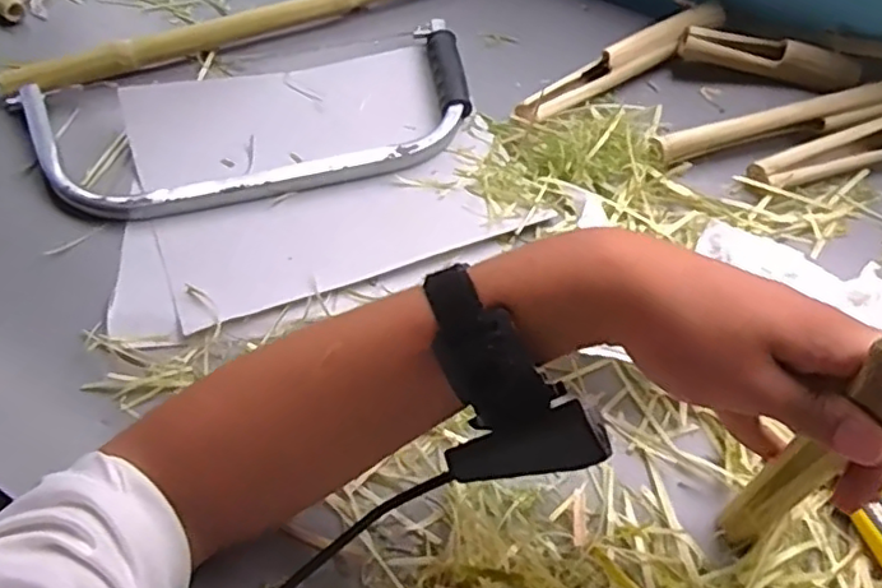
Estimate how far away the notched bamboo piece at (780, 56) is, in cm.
64.7
